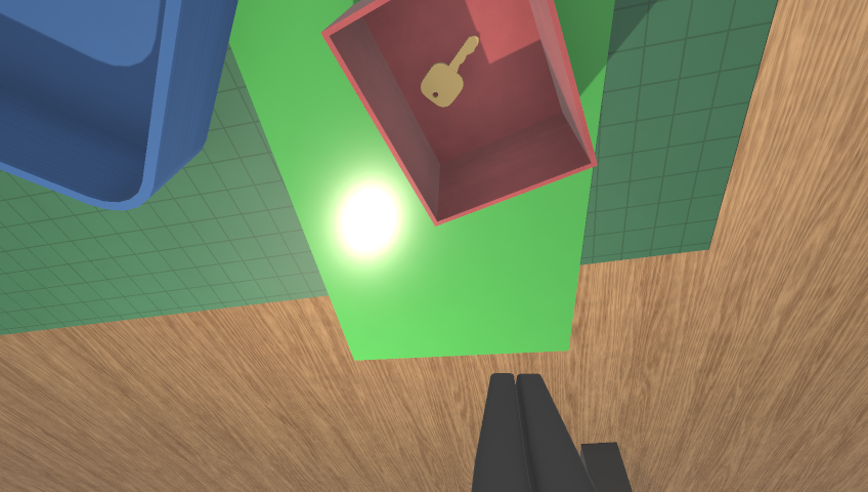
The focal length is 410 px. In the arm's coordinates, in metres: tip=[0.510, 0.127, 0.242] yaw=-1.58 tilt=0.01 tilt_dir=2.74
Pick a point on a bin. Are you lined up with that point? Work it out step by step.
Bin: pixel (492, 107)
Going straight down, the gripper lands at: (476, 104)
Offset right in the image ≈ 0.011 m
Offset up in the image ≈ -0.003 m
Image right, in the arm's axes = (cos(yaw), sin(yaw)) = (cos(-1.58), sin(-1.58)) = (-0.009, -1.000)
Image up, in the arm's axes = (-sin(yaw), cos(yaw)) = (1.000, -0.009)
Move = offset right × image right + offset up × image up = 0.011 × (-0.009, -1.000) + (-0.003) × (1.000, -0.009) = (-0.003, -0.011) m
Goal = tip + move = (0.510, 0.127) + (-0.003, -0.011) = (0.507, 0.116) m
Length of the move = √((-0.003)² + (-0.011)²) = 0.011 m
Lined up (within 0.02 m)? 0.011 < 0.02, so yes
